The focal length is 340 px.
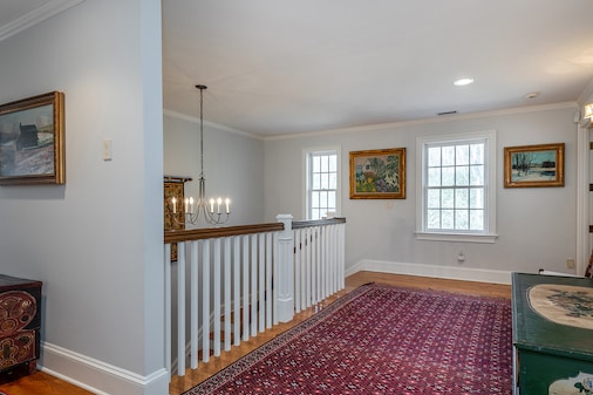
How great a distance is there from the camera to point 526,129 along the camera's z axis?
4.43 meters

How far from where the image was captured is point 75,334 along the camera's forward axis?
2181 millimetres

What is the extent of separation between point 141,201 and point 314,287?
7.76ft

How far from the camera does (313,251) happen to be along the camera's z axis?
12.3ft

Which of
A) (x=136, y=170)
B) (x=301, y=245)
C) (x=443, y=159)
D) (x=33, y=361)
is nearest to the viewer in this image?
(x=136, y=170)

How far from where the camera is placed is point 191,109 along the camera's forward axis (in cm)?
492

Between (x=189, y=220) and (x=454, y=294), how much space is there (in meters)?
3.78

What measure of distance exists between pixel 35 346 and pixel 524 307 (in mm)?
3108

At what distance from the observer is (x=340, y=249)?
4.36 metres

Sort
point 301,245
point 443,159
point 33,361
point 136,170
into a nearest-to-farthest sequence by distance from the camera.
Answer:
point 136,170
point 33,361
point 301,245
point 443,159

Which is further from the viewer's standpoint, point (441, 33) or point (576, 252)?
point (576, 252)

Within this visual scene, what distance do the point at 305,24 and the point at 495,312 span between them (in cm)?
318

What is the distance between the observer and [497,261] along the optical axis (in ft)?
15.0

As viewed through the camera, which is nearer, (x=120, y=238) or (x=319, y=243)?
(x=120, y=238)

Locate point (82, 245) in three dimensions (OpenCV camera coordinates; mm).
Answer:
(-1279, 296, 2144)

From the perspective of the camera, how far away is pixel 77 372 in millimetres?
2137

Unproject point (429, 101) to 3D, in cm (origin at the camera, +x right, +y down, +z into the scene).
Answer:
(168, -120, 423)

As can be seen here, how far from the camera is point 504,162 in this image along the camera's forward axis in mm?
4560

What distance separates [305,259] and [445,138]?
2.98 metres

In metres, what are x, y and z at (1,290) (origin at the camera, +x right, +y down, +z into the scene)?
(-1.76, 0.56, 2.16)

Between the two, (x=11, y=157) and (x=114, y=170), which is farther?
(x=11, y=157)

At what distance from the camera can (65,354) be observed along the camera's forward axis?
7.28 ft

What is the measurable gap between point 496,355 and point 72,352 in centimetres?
285
